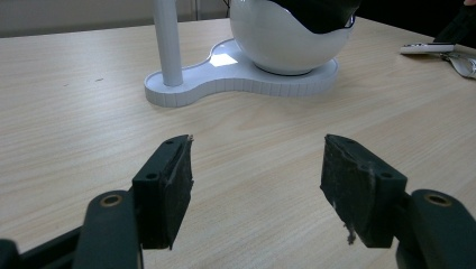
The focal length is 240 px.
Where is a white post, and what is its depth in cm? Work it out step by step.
Position in the image: (164, 33)
Edge pixels: (158, 43), (177, 42)
Span in pixels = sqrt((177 - 158)**2 + (43 - 42)**2) = 19 px
True span ~ 1.7 cm
Distance = focal length * true span / span in pixels = 240 * 1.7 / 19 = 21.5 cm
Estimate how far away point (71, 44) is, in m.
0.362
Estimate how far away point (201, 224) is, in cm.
14.4
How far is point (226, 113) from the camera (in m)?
0.238
